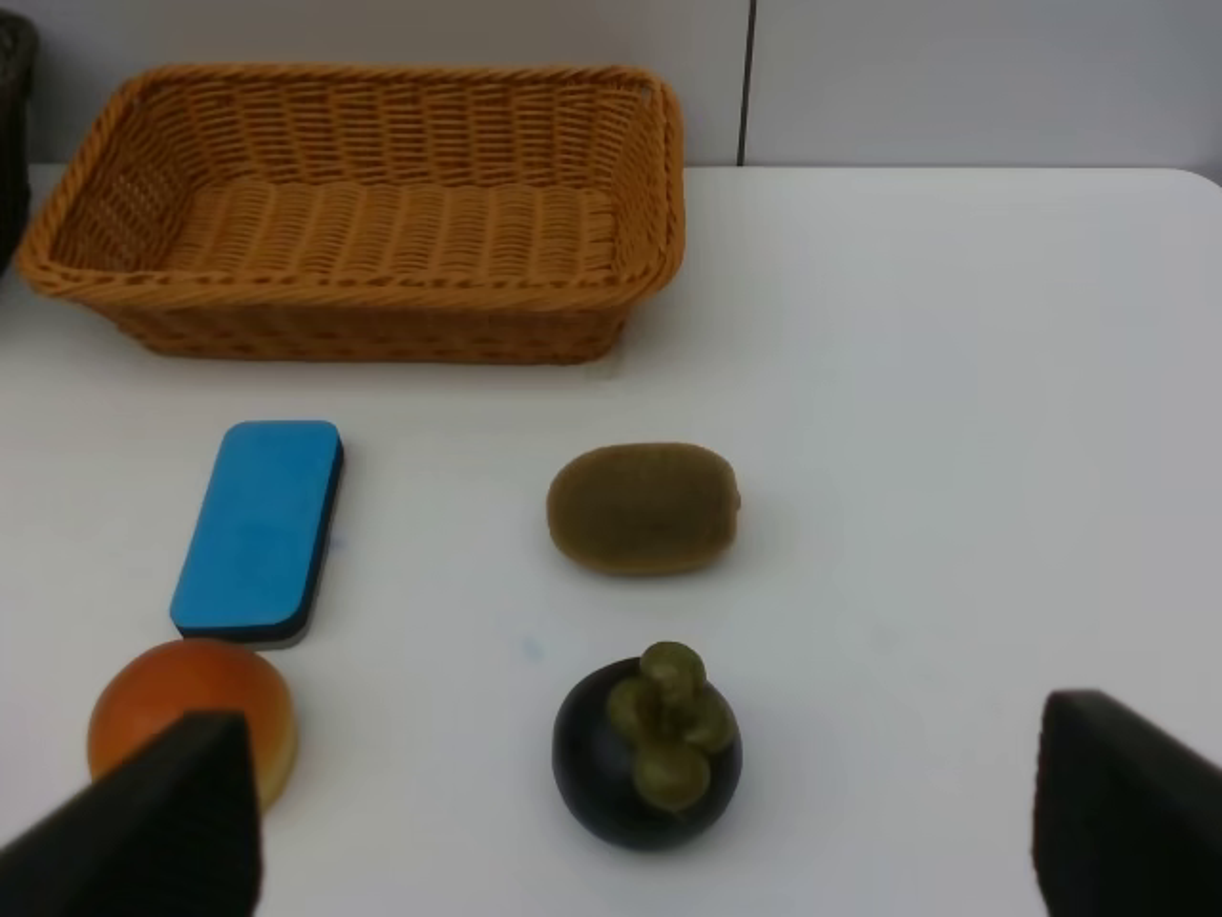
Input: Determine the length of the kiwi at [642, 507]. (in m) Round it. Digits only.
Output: 0.08
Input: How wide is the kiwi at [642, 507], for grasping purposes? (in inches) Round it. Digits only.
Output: 2
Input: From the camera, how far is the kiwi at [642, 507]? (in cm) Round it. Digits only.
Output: 45
